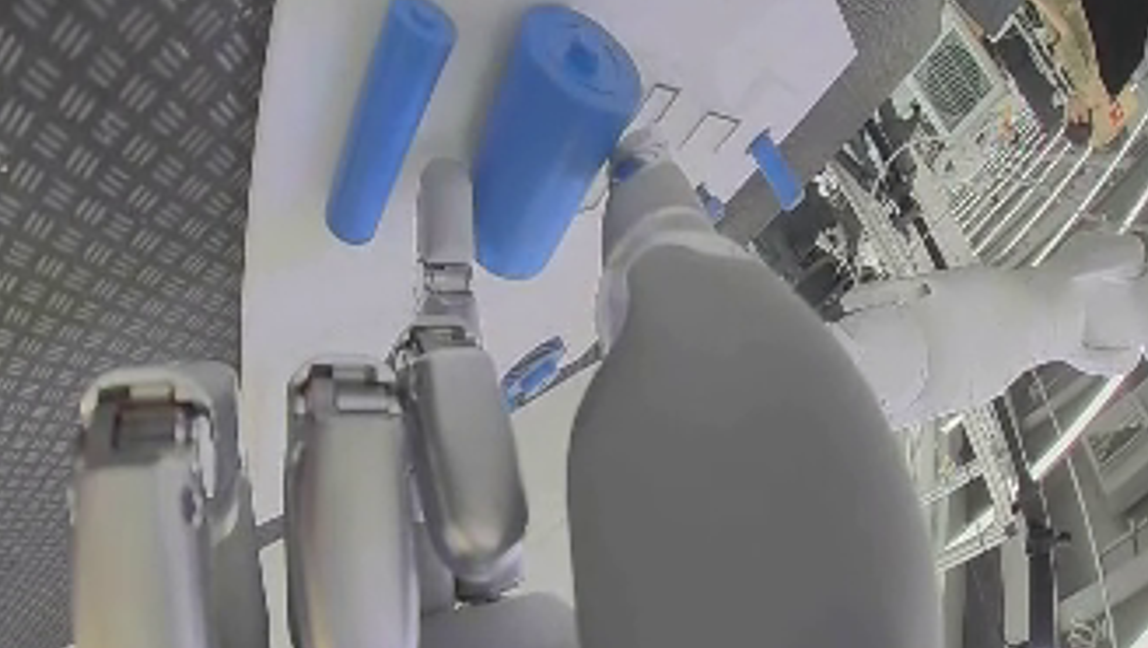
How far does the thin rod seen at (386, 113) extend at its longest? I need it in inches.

1.9 inches

